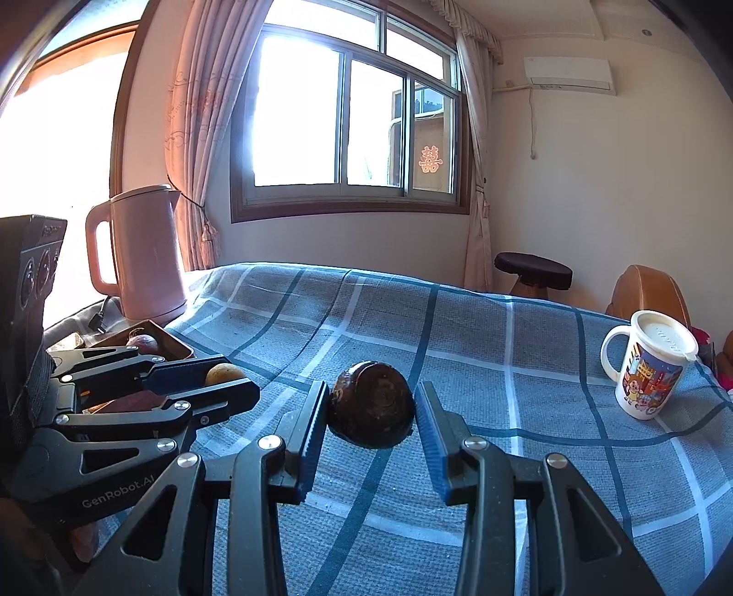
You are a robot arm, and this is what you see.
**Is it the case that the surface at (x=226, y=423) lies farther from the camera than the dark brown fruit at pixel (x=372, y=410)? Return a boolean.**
true

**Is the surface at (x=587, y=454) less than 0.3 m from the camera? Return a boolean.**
true

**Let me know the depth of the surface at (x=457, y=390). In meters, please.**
approx. 0.264 m

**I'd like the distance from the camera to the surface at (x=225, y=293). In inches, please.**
approx. 17.2 in

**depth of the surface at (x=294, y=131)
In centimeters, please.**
approx. 116.4 cm

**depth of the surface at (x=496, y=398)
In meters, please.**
approx. 0.251 m

